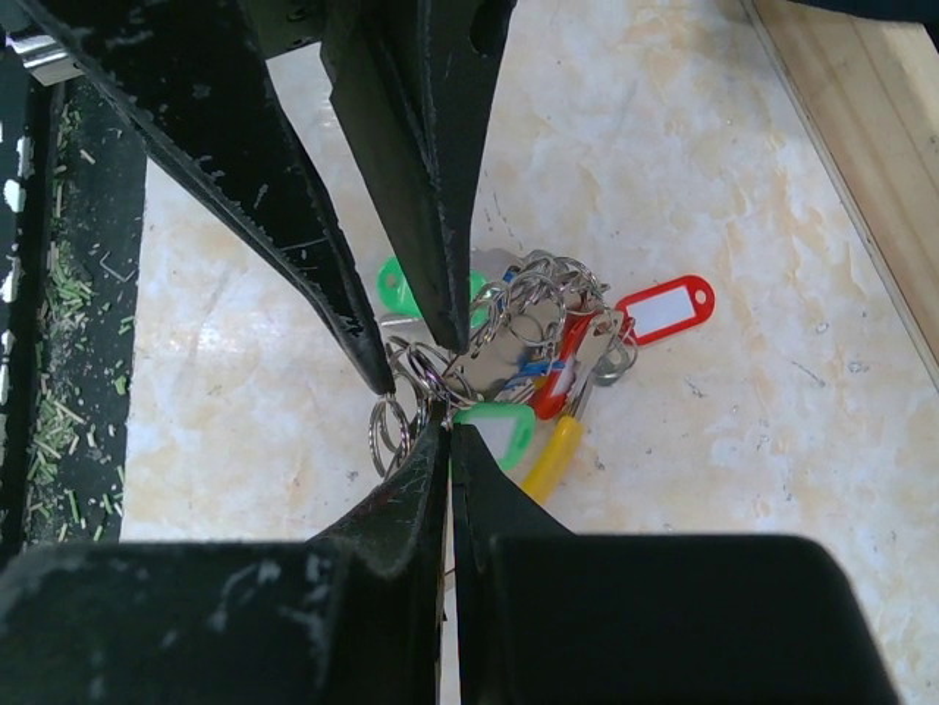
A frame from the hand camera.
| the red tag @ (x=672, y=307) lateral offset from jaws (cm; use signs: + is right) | +9 |
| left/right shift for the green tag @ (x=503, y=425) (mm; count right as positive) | +14 |
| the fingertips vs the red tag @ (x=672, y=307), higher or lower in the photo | lower |
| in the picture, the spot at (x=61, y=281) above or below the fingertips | above |
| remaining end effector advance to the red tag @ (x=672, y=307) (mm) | 95 |
